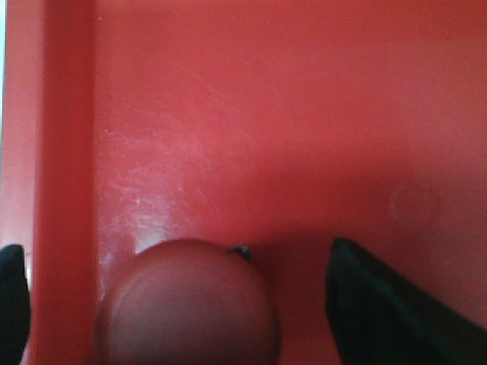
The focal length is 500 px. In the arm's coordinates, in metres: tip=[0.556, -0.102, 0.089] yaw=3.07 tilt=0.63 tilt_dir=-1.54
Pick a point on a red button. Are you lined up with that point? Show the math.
Red button: pixel (188, 318)
Going straight down, the gripper lands at: (189, 281)
Gap right in the image ≈ 0.001 m
Gap up in the image ≈ -0.007 m
Image right, in the arm's axes = (cos(yaw), sin(yaw)) = (cos(3.07), sin(3.07)) = (-0.997, 0.072)
Image up, in the arm's axes = (-sin(yaw), cos(yaw)) = (-0.072, -0.997)
Move = gap right * image right + gap up * image up = 0.001 * (-0.997, 0.072) + (-0.007) * (-0.072, -0.997) = (0.000, 0.007) m
Target = tip + move = (0.556, -0.102) + (0.000, 0.007) = (0.556, -0.095) m
Distance to move = sqrt(0.000^2 + 0.007^2) = 0.007 m
Lined up (within 0.02 m)? 0.007 < 0.02, so yes
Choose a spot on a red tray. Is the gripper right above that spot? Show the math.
Red tray: pixel (281, 94)
Going straight down, the gripper lands at: (189, 281)
Gap right in the image ≈ 0.032 m
Gap up in the image ≈ 0.067 m
Image right, in the arm's axes = (cos(yaw), sin(yaw)) = (cos(3.07), sin(3.07)) = (-0.997, 0.072)
Image up, in the arm's axes = (-sin(yaw), cos(yaw)) = (-0.072, -0.997)
Move = gap right * image right + gap up * image up = 0.032 * (-0.997, 0.072) + 0.067 * (-0.072, -0.997) = (-0.037, -0.064) m
Target = tip + move = (0.556, -0.102) + (-0.037, -0.064) = (0.519, -0.166) m
Distance to move = sqrt((-0.037)^2 + (-0.064)^2) = 0.074 m
Lined up (within 0.02 m)? 0.074 >= 0.02, so no
